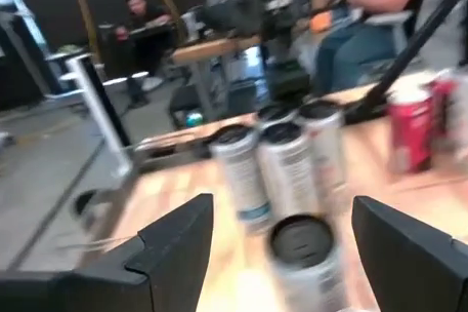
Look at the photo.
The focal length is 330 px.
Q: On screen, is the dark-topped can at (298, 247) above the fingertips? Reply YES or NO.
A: NO.
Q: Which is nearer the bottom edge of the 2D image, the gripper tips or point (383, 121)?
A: The gripper tips.
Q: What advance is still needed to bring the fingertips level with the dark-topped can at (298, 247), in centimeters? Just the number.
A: 11.0
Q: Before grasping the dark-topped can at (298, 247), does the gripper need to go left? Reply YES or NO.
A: NO.
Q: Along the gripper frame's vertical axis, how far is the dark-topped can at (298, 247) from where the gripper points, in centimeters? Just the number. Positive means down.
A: 9.4
